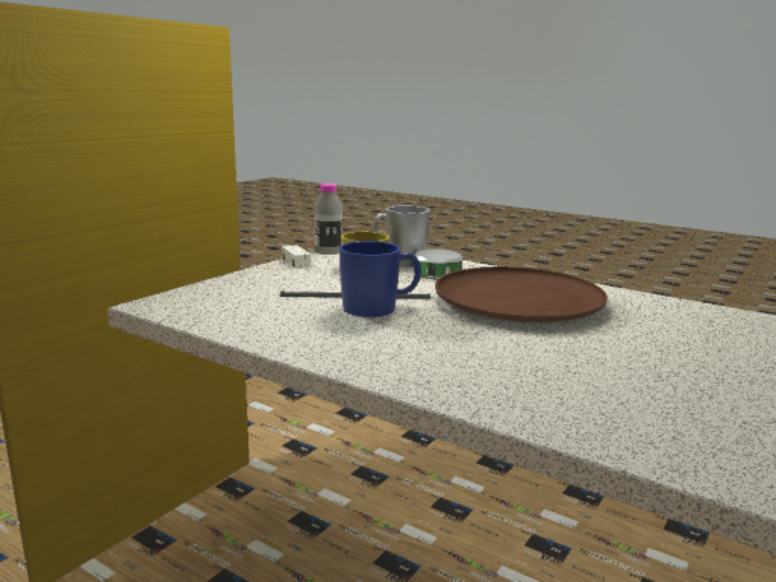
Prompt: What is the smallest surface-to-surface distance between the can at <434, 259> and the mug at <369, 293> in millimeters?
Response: 136 mm.

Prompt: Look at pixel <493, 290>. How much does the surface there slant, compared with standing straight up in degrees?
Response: 90°.

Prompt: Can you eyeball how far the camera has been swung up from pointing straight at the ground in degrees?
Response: 73°.

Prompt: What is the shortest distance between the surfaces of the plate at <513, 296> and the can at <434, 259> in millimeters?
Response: 18 mm.

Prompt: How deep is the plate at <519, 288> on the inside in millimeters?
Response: 17 mm.

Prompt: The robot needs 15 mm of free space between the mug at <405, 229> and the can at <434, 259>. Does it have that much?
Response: No.

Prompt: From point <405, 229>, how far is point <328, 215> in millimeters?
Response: 170 mm.

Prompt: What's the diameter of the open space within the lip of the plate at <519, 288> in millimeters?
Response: 253 mm.

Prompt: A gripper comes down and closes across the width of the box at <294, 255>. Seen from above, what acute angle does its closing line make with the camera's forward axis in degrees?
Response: 63°.

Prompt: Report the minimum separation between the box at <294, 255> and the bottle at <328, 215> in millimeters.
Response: 51 mm.

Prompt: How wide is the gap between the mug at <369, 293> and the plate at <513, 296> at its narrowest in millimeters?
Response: 31 mm.

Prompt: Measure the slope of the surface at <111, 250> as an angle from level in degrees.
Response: 90°.

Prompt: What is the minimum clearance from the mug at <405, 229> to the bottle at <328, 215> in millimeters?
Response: 71 mm.

